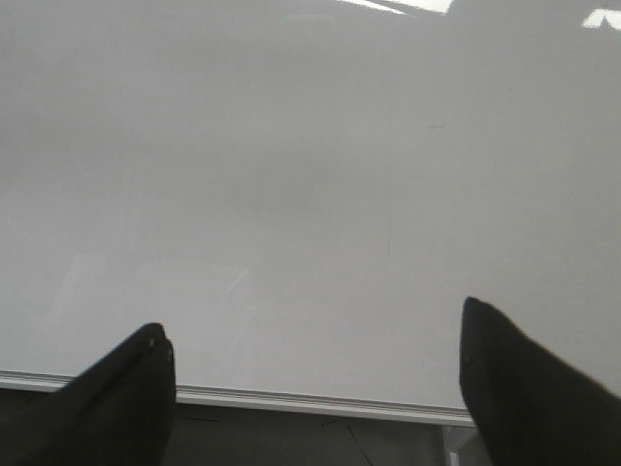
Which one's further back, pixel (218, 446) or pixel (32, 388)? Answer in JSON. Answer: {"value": "pixel (218, 446)"}
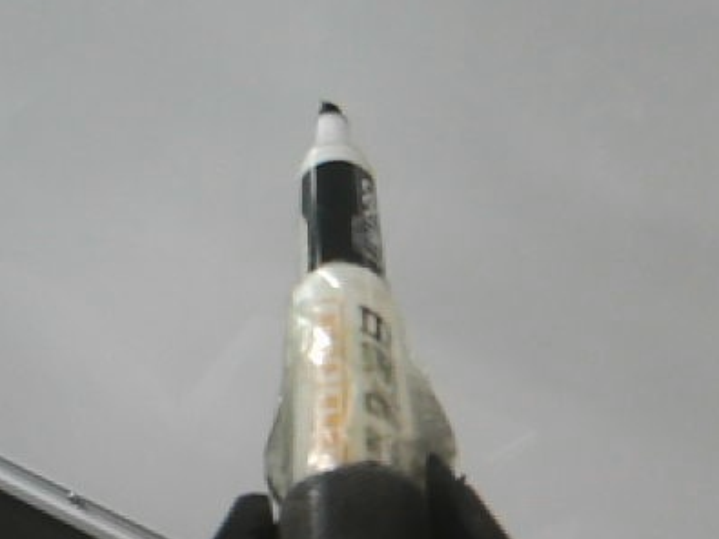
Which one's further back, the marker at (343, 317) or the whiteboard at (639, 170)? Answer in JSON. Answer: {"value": "whiteboard"}
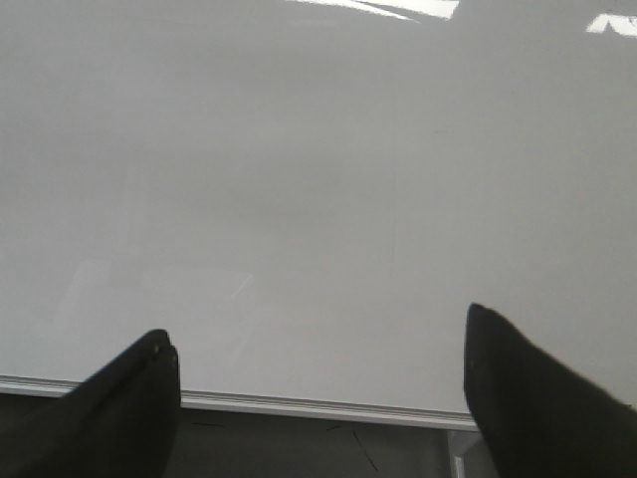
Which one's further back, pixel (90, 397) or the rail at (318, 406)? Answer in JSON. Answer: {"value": "rail at (318, 406)"}
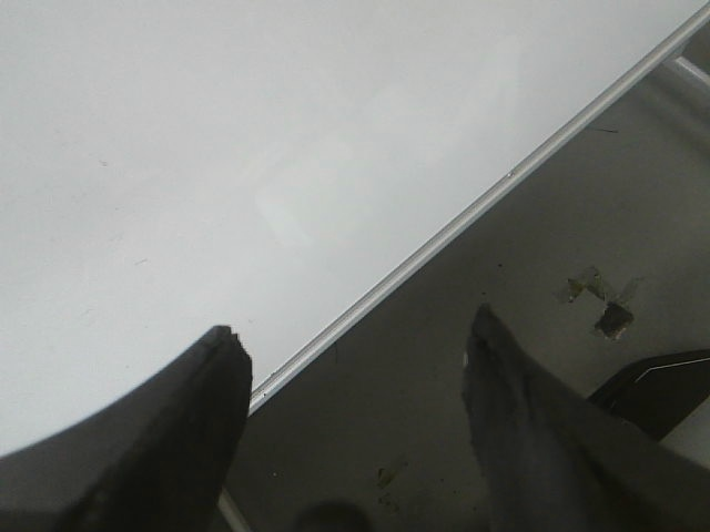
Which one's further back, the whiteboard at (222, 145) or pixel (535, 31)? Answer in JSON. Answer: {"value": "pixel (535, 31)"}
